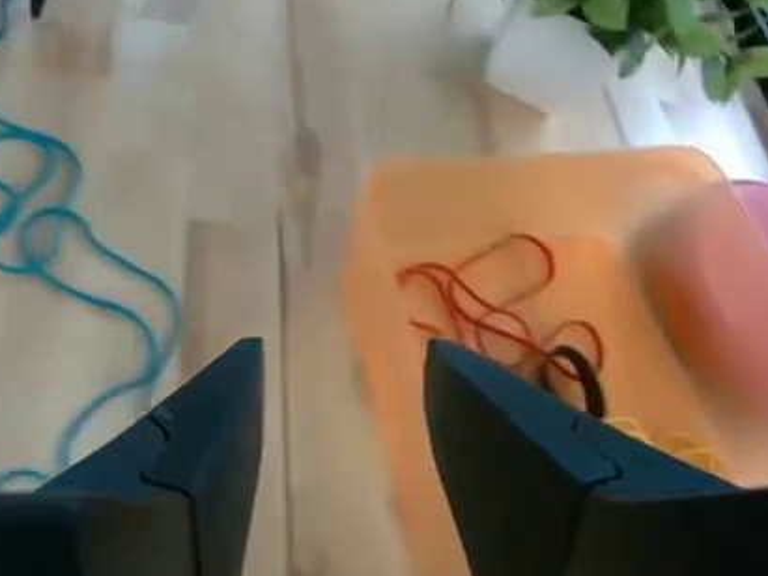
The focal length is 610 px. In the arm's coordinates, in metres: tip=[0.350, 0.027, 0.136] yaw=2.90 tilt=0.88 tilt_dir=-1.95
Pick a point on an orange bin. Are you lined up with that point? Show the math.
Orange bin: at (722, 373)
Going straight down, the gripper lands at: (260, 495)
Gap right in the image ≈ 0.225 m
Gap up in the image ≈ 0.062 m
Image right, in the arm's axes = (cos(yaw), sin(yaw)) = (cos(2.90), sin(2.90)) = (-0.971, 0.239)
Image up, in the arm's axes = (-sin(yaw), cos(yaw)) = (-0.239, -0.971)
Move = gap right * image right + gap up * image up = 0.225 * (-0.971, 0.239) + 0.062 * (-0.239, -0.971) = (-0.233, -0.006) m
Target = tip + move = (0.350, 0.027) + (-0.233, -0.006) = (0.117, 0.021) m
Length of the move = sqrt((-0.233)^2 + (-0.006)^2) = 0.233 m
Lined up (within 0.02 m)? 0.233 >= 0.02, so no
